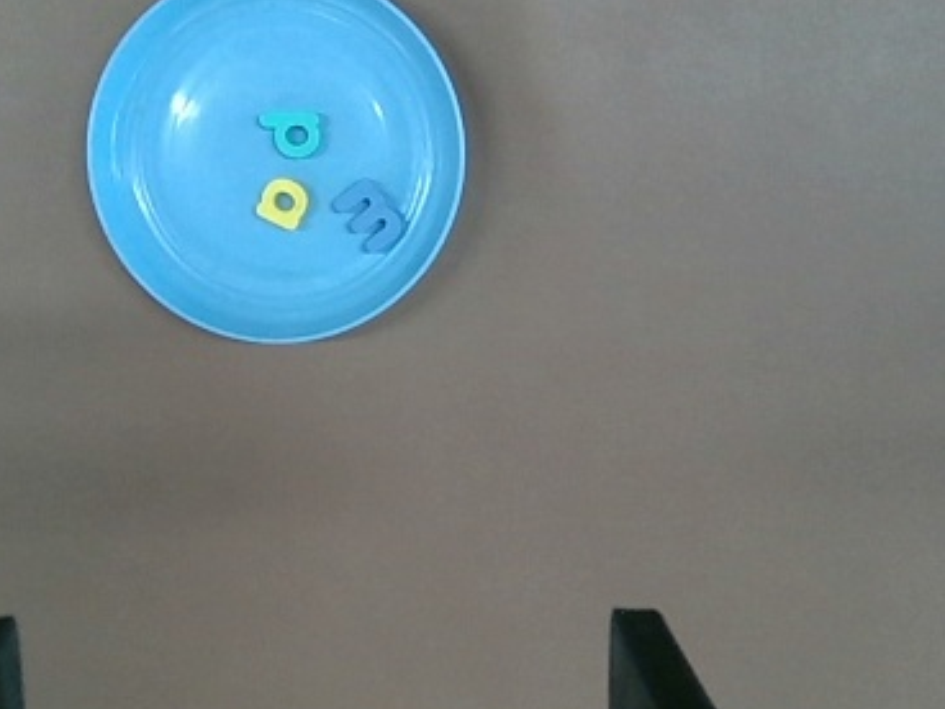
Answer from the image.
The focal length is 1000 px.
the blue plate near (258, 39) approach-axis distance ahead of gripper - 15 inches
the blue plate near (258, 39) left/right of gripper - left
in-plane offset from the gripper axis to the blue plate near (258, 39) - 2 inches to the left and 6 inches up
